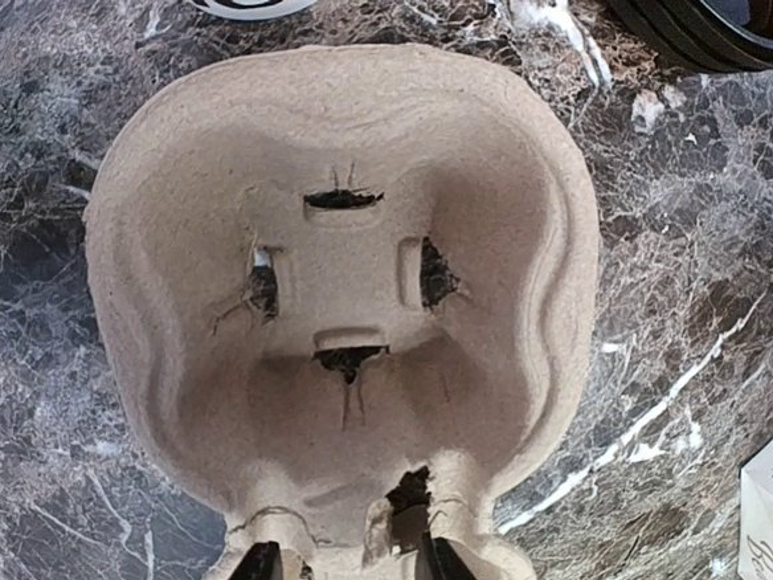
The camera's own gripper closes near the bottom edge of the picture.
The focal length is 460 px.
**Give me the depth of the brown pulp cup carrier at (x=343, y=248). Give it in cm.**
I'd estimate 12.5cm.

**in the cam frame, jaws up or down toward the brown pulp cup carrier at (x=343, y=248)**
Move the hand up.

**Q: lateral offset of the brown pulp cup carrier at (x=343, y=248) from the end effector's fingertips. Give it in cm.**
About 0.2cm to the left.

